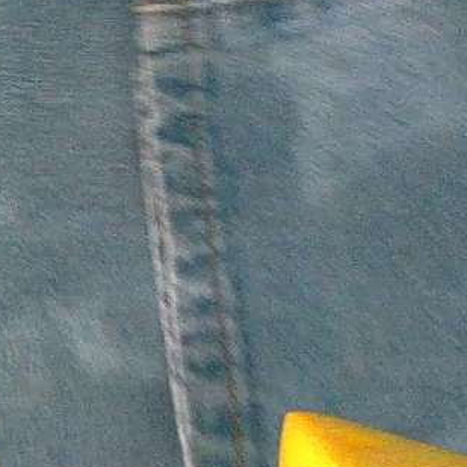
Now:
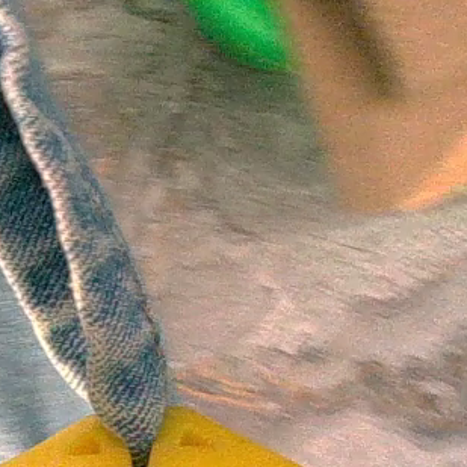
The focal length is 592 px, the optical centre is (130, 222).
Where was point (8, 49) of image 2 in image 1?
moved
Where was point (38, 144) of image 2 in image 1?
moved
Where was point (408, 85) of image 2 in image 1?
out of view
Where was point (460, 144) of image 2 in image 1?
out of view
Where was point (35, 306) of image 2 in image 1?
moved
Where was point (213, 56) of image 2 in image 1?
out of view
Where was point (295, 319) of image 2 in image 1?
out of view
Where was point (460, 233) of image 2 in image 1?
out of view
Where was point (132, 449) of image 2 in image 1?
on the gripper
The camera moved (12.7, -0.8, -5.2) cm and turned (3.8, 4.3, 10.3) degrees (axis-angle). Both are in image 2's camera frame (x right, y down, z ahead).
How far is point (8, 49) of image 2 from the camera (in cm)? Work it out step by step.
Same point in image 1: it moved, so can't triangulate
Estimated depth ≈ 9.1 cm
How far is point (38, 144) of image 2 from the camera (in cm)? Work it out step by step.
Same point in image 1: it moved, so can't triangulate
Estimated depth ≈ 8.9 cm
